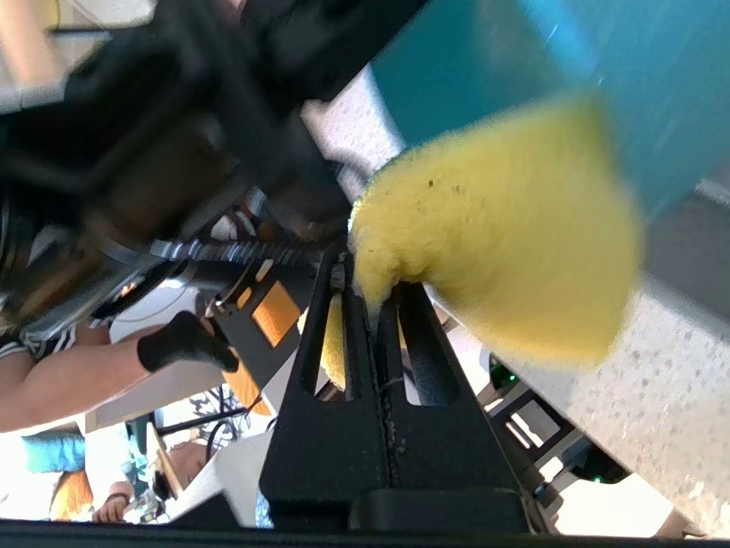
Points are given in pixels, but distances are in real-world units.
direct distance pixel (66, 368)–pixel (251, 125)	1.075 m
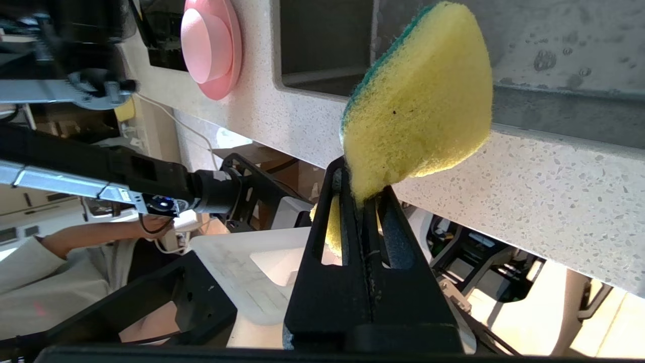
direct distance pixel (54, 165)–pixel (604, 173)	0.564 m
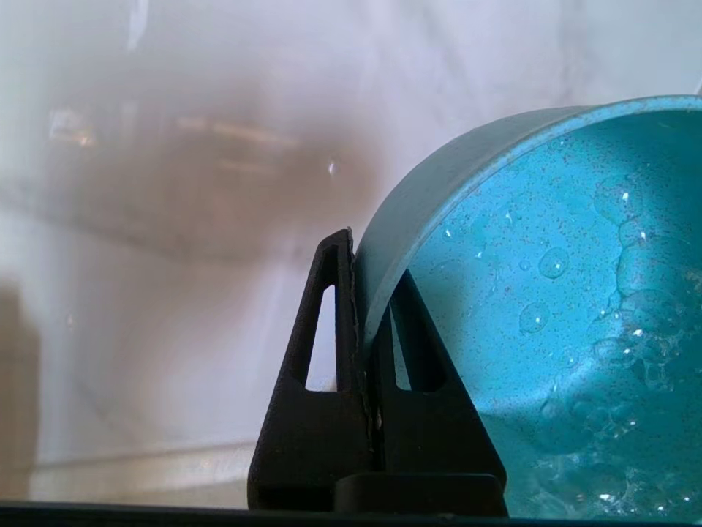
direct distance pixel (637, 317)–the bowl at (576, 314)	0.019 m
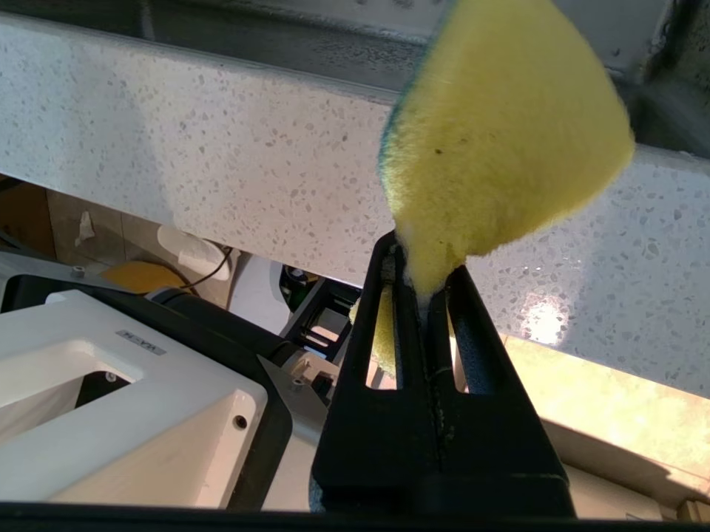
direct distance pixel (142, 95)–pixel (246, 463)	0.268 m
